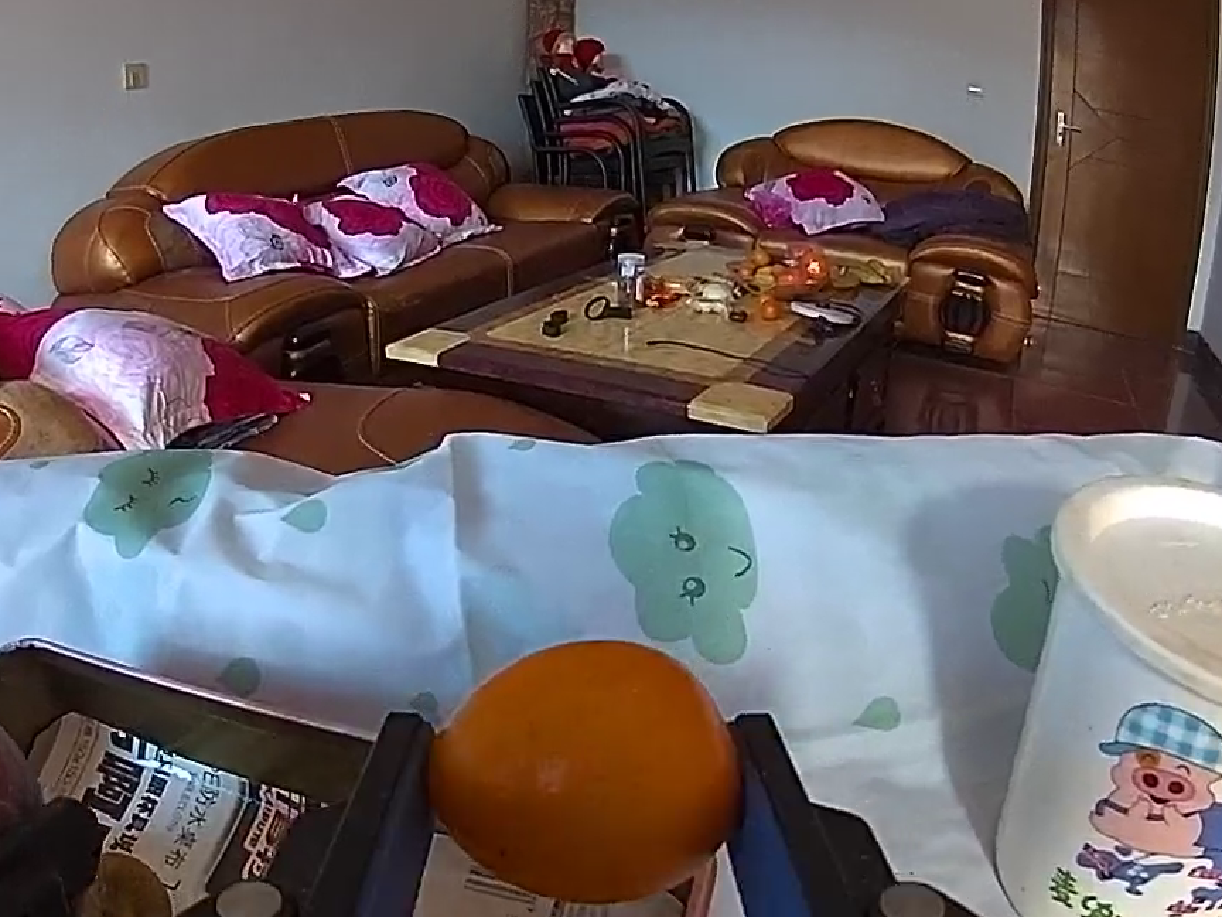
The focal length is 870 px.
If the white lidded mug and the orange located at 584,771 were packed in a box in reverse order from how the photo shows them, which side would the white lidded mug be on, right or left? Left
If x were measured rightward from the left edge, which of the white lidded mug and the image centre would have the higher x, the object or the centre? The object
